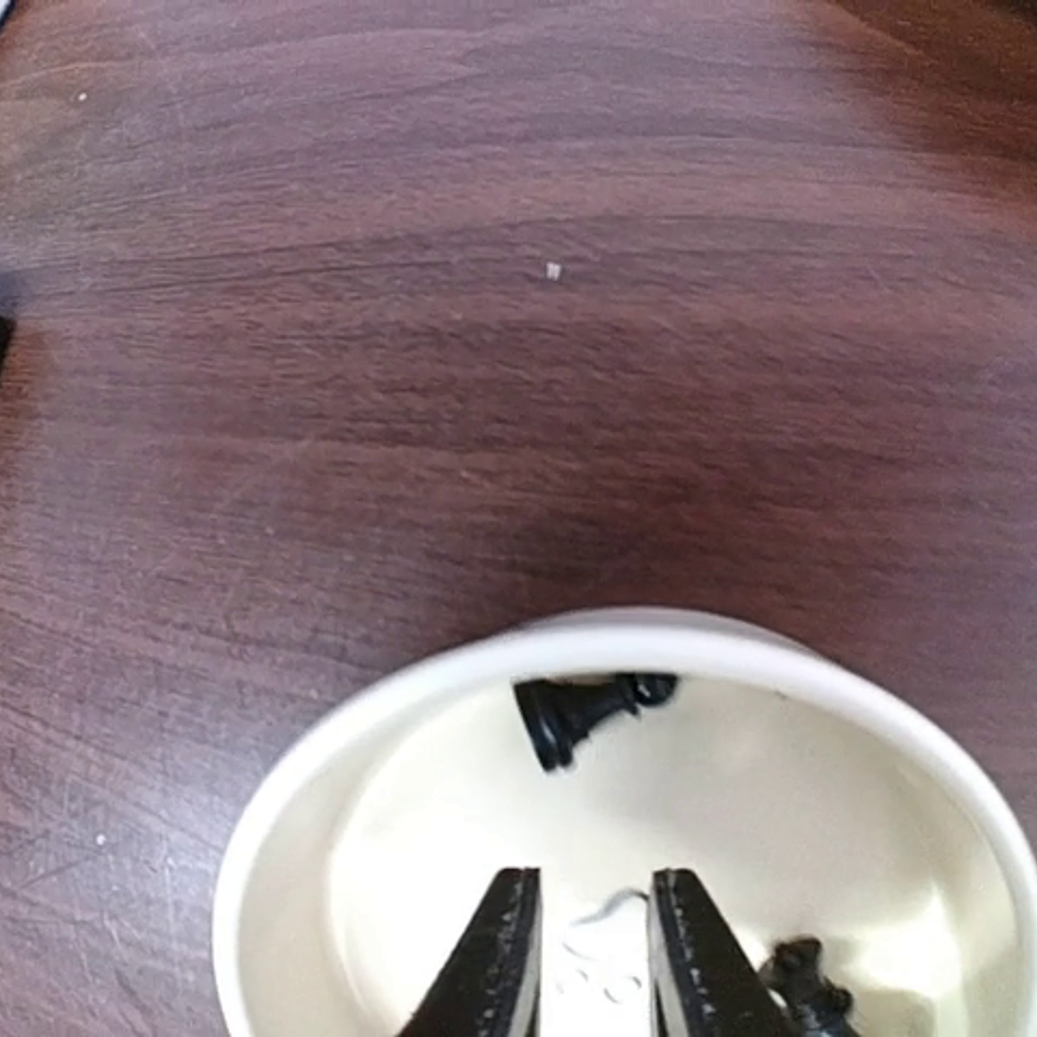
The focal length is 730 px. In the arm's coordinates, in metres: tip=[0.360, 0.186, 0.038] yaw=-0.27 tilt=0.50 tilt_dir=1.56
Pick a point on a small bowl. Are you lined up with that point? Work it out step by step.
Small bowl: at (828, 815)
Going straight down, the gripper lands at: (610, 853)
Offset right in the image ~ 0.035 m
Offset up in the image ~ 0.007 m
Image right, in the arm's axes = (cos(yaw), sin(yaw)) = (cos(-0.27), sin(-0.27)) = (0.964, -0.267)
Image up, in the arm's axes = (-sin(yaw), cos(yaw)) = (0.267, 0.964)
Move = offset right * image right + offset up * image up = 0.035 * (0.964, -0.267) + 0.007 * (0.267, 0.964) = (0.036, -0.003) m
Goal = tip + move = (0.360, 0.186) + (0.036, -0.003) = (0.396, 0.183) m
Length of the move = sqrt(0.036**2 + (-0.003)**2) = 0.036 m
Lined up (within 0.02 m)? 0.036 >= 0.02, so no
